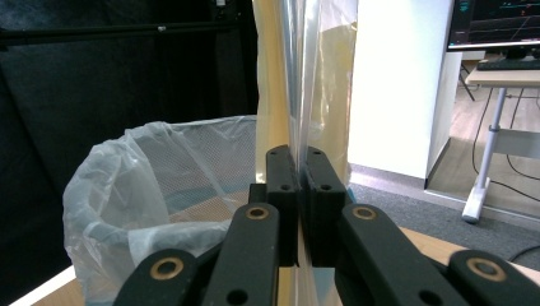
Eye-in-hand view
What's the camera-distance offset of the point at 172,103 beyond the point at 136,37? ~19.4 cm.
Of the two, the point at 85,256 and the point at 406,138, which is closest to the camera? The point at 85,256.
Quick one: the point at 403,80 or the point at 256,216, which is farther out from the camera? The point at 403,80.
